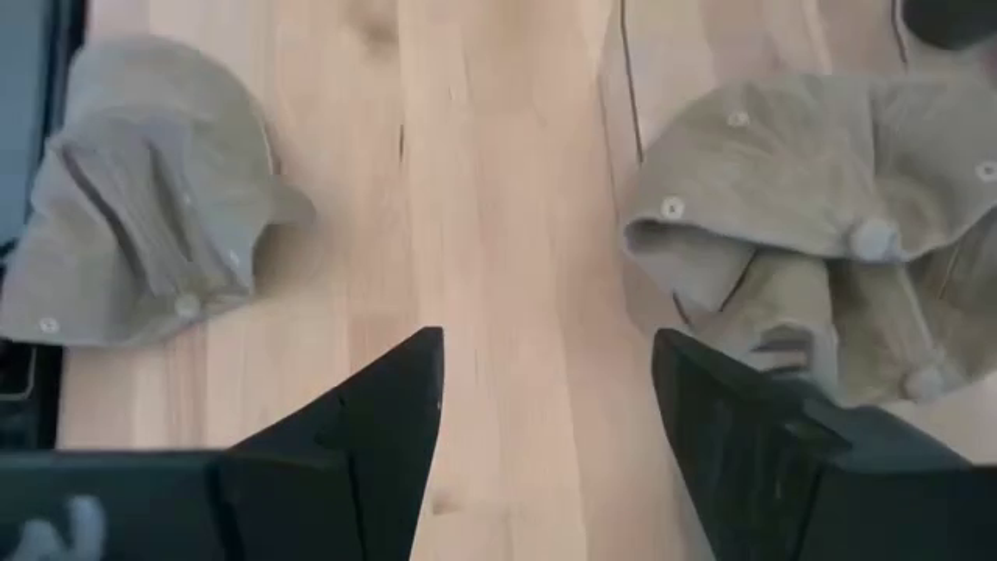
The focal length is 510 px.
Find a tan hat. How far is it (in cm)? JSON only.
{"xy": [161, 195], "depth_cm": 31.3}
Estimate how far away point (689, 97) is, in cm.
38.2
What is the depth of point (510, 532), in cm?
31.5
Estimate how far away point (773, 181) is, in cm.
19.8
